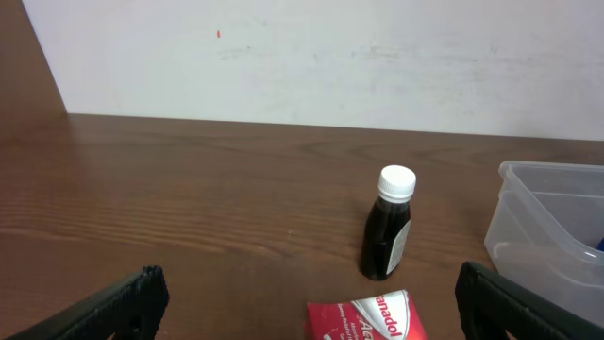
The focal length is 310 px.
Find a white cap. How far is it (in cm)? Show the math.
Pixel: (397, 183)
Endpoints: (378, 184), (415, 184)
Size in pixels = 415 − 378 = 37 px
Physical size ≈ 3.0 cm
Depth = focal length × physical size / size in pixels = 310 × 3.0 / 37 = 25.1 cm
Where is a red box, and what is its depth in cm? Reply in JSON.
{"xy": [366, 319], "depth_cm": 22.8}
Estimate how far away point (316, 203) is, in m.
0.405
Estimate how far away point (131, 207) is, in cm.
39.2
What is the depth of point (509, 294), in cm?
7.2
